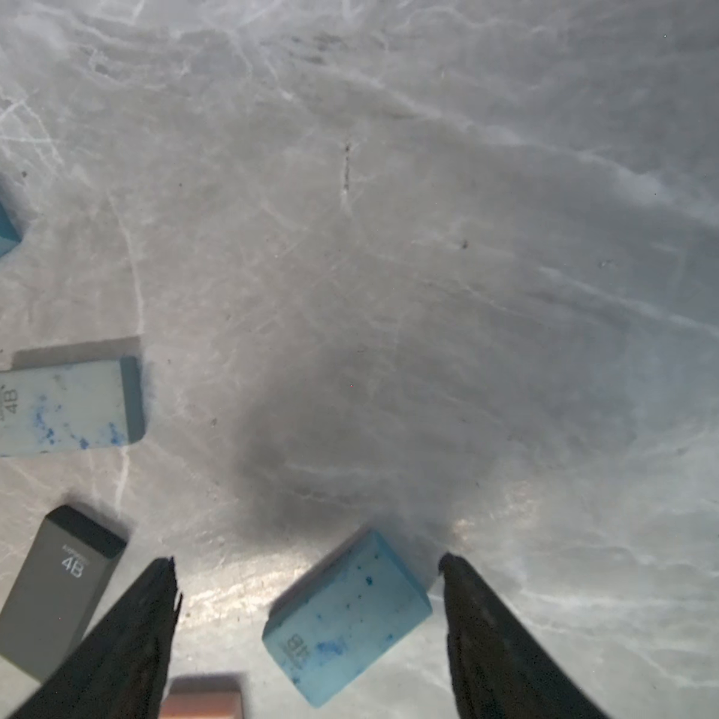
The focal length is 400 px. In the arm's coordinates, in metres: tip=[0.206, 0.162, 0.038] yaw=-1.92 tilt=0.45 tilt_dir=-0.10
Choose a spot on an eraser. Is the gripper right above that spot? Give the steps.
Eraser: pixel (347, 617)
Going straight down, the gripper lands at: (322, 524)
Error right in the picture ≈ 0.008 m
Error up in the picture ≈ -0.017 m
Picture right, in the arm's axes = (cos(yaw), sin(yaw)) = (cos(-1.92), sin(-1.92)) = (-0.342, -0.940)
Picture up, in the arm's axes = (-sin(yaw), cos(yaw)) = (0.940, -0.342)
Move = error right × picture right + error up × picture up = 0.008 × (-0.342, -0.940) + (-0.017) × (0.940, -0.342) = (-0.019, -0.002) m
Target = tip + move = (0.206, 0.162) + (-0.019, -0.002) = (0.187, 0.160) m
Distance to move = √((-0.019)² + (-0.002)²) = 0.019 m
Lined up (within 0.02 m)? 0.019 < 0.02, so yes
